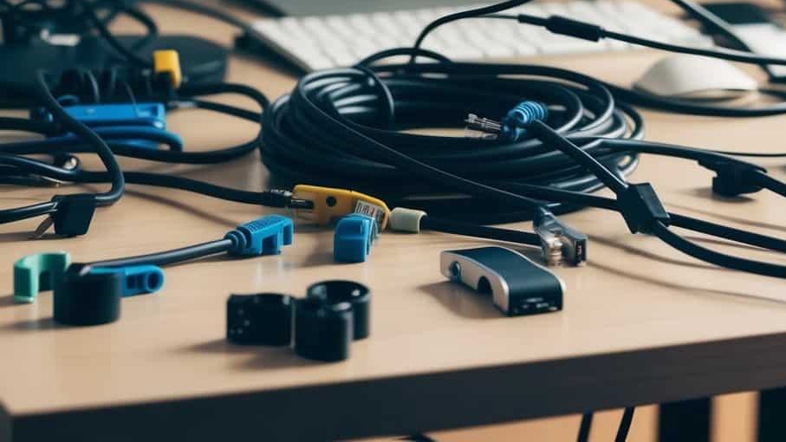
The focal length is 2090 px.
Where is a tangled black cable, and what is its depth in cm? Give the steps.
Location: (440, 164)
Edges: (264, 132), (639, 135)
Span in the image = √((639 − 264)² + (135 − 132)²) = 375 px
Physical span ≈ 17.2 cm
Distance from the camera = focal length × physical span ÷ span in the image = 2090 × 17.2 ÷ 375 = 95.9 cm
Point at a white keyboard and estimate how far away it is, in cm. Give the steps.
Location: (464, 33)
Edges: (259, 40), (706, 36)
Span in the image = √((706 − 259)² + (40 − 36)²) = 447 px
Physical span ≈ 26.0 cm
Distance from the camera = focal length × physical span ÷ span in the image = 2090 × 26.0 ÷ 447 = 121.6 cm
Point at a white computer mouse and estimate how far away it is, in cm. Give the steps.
Location: (696, 78)
Edges: (641, 76), (758, 82)
Span in the image = √((758 − 641)² + (82 − 76)²) = 117 px
Physical span ≈ 6.2 cm
Distance from the camera = focal length × physical span ÷ span in the image = 2090 × 6.2 ÷ 117 = 110.8 cm
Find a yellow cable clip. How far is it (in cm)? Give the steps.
Location: (340, 204)
Edges: (292, 195), (390, 213)
Span in the image = √((390 − 292)² + (213 − 195)²) = 100 px
Physical span ≈ 4.3 cm
Distance from the camera = focal length × physical span ÷ span in the image = 2090 × 4.3 ÷ 100 = 89.9 cm
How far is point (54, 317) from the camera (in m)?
0.80
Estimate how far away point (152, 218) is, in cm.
90.4
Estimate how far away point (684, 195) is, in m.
0.95
